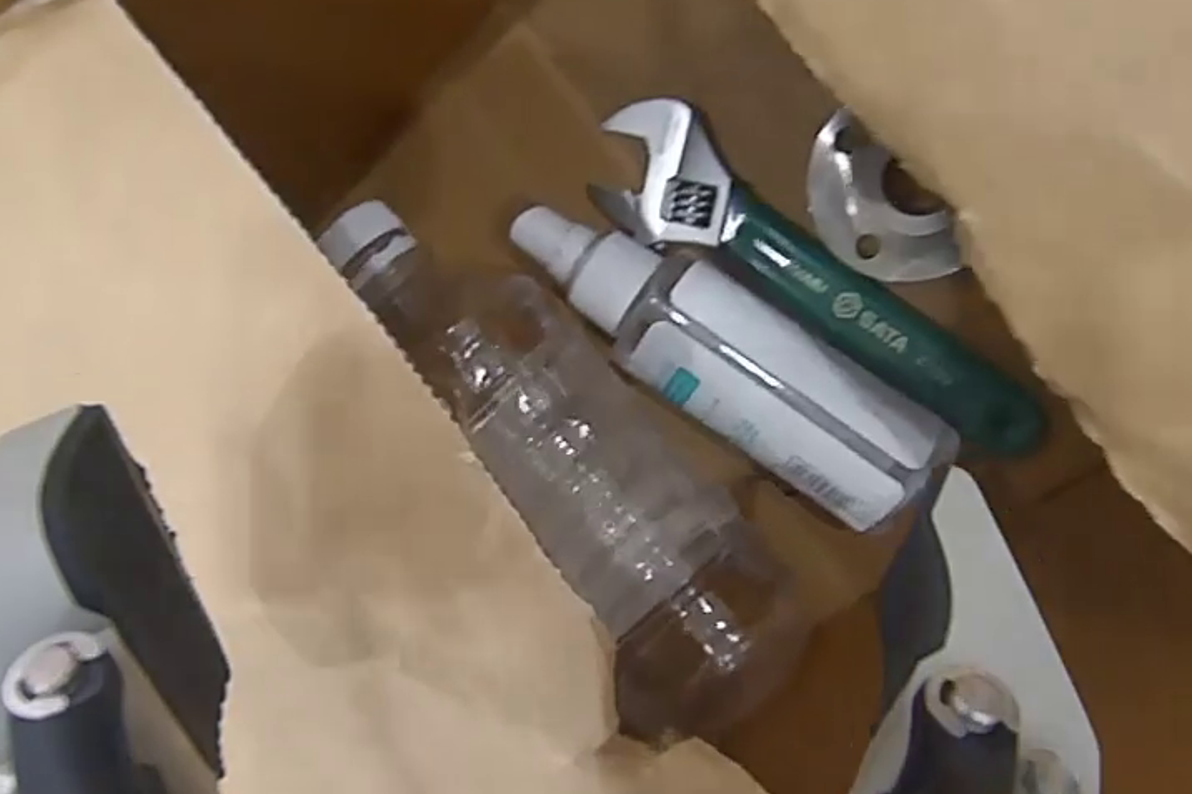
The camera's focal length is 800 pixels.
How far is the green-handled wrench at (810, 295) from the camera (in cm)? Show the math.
Actual size ≈ 14.5 cm
Endpoints: (604, 122), (996, 452)
Apparent size = √((996 − 604)² + (452 − 122)²) = 512 px
Distance = focal length × actual size ÷ apparent size = 800 × 14.5 ÷ 512 = 22.7 cm
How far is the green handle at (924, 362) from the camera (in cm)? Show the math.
Actual size ≈ 10.3 cm
Endpoints: (731, 226), (1039, 443)
Apparent size = √((1039 − 731)² + (443 − 226)²) = 377 px
Distance = focal length × actual size ÷ apparent size = 800 × 10.3 ÷ 377 = 21.9 cm
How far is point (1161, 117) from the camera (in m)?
0.096
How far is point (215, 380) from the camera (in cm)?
14.3
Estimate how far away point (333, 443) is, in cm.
14.0
